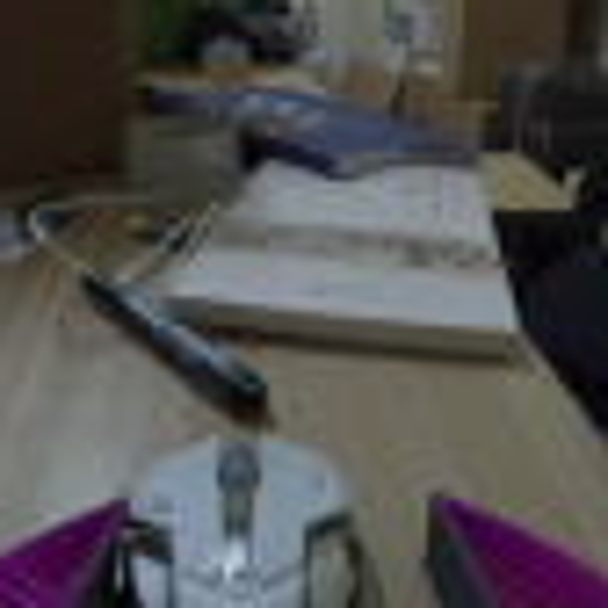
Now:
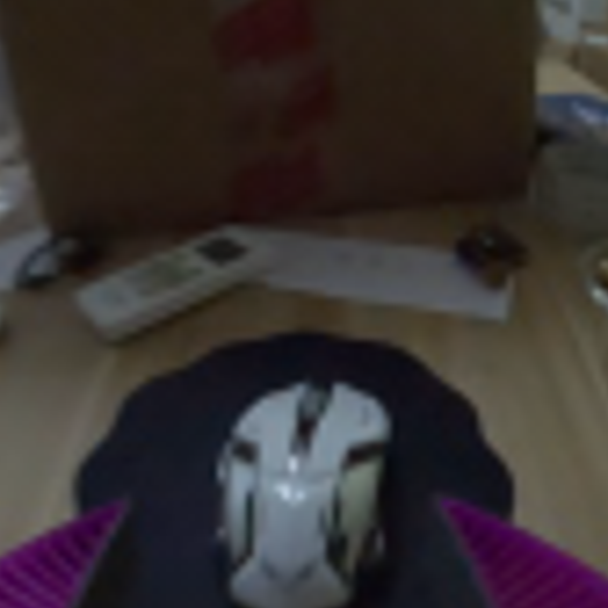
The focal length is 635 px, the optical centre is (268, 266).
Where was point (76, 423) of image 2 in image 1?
out of view
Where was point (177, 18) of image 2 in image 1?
out of view
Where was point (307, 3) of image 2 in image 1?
out of view
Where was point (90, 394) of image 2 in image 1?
out of view
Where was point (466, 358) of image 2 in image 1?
out of view
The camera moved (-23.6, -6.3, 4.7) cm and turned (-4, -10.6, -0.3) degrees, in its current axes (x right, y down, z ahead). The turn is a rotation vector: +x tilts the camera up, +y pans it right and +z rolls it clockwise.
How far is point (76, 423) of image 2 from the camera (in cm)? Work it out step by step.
In image 1: out of view, so can't triangulate
Depth ≈ 32.9 cm
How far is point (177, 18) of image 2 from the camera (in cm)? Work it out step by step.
In image 1: out of view, so can't triangulate
Depth ≈ 42.9 cm
